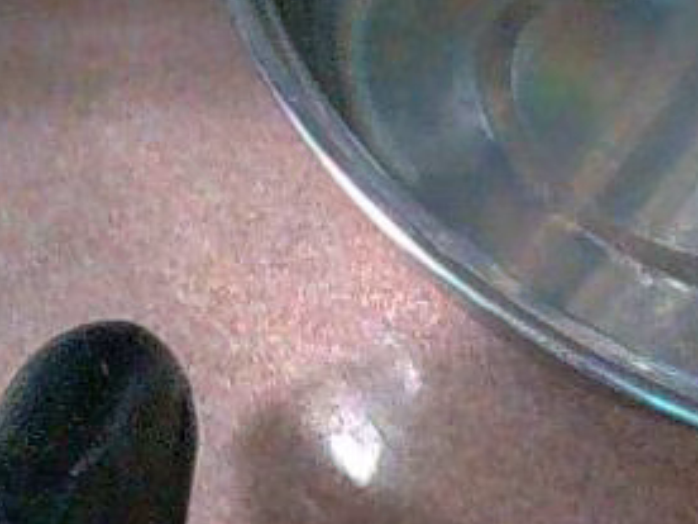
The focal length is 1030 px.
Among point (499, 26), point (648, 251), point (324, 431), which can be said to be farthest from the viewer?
point (499, 26)

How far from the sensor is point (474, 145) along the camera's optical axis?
162 mm

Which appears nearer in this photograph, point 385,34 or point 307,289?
point 307,289

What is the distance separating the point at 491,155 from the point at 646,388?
0.068 metres

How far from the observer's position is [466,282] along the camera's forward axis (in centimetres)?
10.4

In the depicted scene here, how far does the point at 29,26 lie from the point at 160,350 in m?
0.096

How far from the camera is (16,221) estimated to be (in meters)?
0.147

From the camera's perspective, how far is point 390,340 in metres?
0.143

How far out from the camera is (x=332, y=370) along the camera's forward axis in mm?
137

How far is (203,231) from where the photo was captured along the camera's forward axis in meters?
0.151

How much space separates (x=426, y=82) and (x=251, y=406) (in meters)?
0.065

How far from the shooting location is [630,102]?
0.578ft

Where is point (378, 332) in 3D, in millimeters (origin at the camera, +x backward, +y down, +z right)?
(-143, 10, 4)

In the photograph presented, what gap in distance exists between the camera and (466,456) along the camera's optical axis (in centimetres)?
13.2

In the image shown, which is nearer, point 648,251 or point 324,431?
point 324,431

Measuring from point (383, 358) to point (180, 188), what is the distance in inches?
1.60

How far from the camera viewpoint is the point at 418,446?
0.131m

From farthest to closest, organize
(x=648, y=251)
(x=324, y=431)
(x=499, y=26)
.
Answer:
(x=499, y=26)
(x=648, y=251)
(x=324, y=431)

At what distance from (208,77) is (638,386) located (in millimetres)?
98

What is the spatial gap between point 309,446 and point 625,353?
45 millimetres

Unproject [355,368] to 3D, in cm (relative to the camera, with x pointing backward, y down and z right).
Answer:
(-13.8, 1.4, 0.1)

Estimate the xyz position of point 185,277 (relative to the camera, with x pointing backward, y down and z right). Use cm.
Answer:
(-14.4, 0.2, -2.2)

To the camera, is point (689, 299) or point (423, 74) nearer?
point (689, 299)
